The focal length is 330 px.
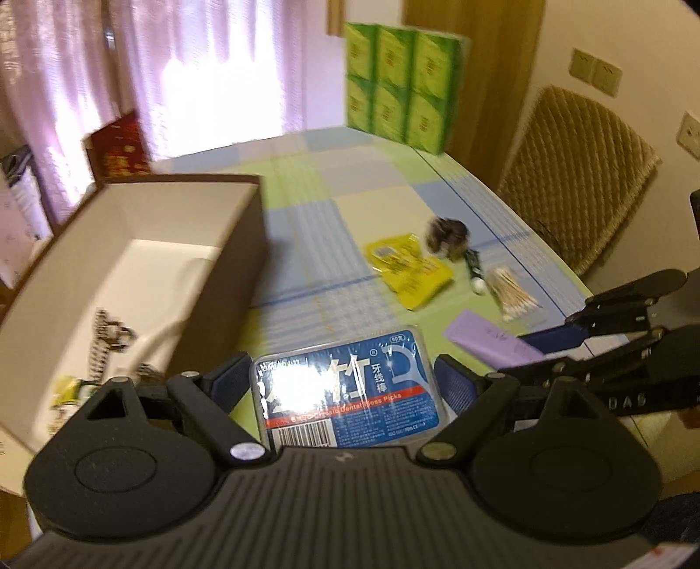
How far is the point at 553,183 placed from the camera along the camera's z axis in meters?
0.796

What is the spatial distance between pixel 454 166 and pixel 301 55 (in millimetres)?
1069

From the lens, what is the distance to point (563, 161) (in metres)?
0.743

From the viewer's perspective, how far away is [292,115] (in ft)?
4.753

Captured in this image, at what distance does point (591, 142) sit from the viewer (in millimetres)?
632

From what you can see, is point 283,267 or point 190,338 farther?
point 283,267

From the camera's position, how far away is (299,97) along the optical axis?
1.388m

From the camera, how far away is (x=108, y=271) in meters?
0.387

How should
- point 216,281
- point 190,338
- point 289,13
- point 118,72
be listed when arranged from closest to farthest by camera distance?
point 190,338 → point 216,281 → point 118,72 → point 289,13

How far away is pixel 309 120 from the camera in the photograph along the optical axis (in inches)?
56.31

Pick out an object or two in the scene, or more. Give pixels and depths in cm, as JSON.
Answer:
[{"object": "open box", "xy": [144, 263], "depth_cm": 40.7}, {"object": "small dark green tube", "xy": [474, 271], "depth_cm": 40.6}, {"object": "worktop", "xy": [306, 263], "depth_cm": 42.0}, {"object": "crinkled yellow foil packet", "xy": [408, 273], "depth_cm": 39.9}]

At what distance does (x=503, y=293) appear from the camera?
37.2cm

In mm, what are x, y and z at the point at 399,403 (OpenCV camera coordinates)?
(23, 54, 131)

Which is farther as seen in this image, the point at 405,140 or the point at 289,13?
the point at 289,13

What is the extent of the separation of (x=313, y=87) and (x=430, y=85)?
94.2 cm

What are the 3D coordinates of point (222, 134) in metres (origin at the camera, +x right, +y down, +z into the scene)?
(-0.590, -0.695, 1.394)

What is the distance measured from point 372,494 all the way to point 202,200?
397 millimetres

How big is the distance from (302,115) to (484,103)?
3.076ft
